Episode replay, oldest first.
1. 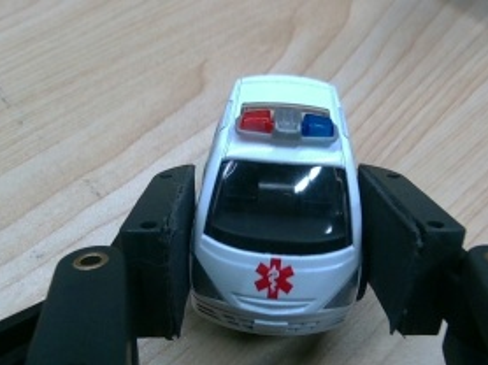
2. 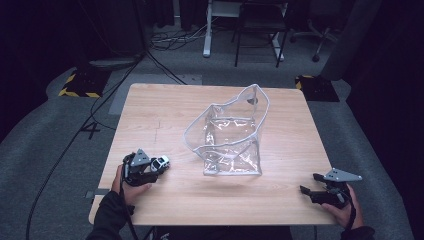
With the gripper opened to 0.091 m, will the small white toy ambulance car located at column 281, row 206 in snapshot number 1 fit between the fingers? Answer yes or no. Yes
